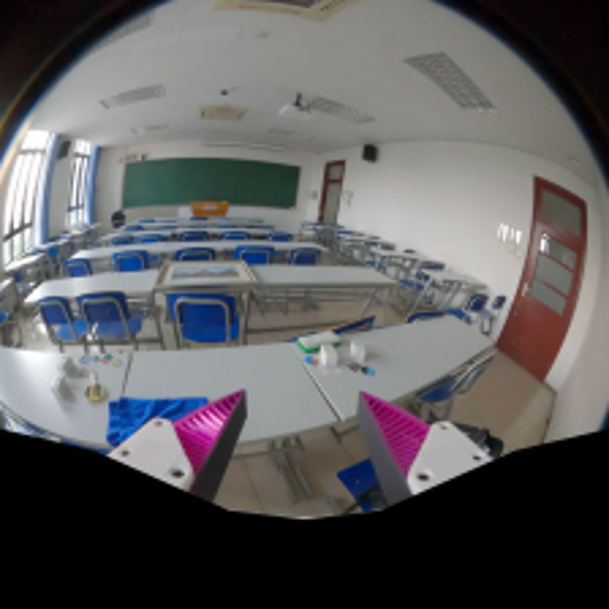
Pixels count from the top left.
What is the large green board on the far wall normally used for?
Writing with chalk during lessons.
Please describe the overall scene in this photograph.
The photograph shows a classroom with rows of pale tables and blue chairs facing a green board on the far wall. Windows line the left side, and reddish-brown doors are set into the white walls. Two gripper fingers with magenta inner surfaces extend into the foreground, near a piece of blue cloth and several small items on the tables.
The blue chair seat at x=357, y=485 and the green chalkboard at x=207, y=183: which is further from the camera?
green chalkboard
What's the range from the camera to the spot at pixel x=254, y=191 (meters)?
6.64
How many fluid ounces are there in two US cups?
There are 16 US fluid ounces in two US cups.
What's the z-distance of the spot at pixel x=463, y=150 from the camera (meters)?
2.77
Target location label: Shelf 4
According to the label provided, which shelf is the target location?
The target location is Shelf 4.
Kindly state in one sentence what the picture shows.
The picture shows a wide-angle view of a room furnished with tables and chairs, with a two-fingered gripper in the foreground.
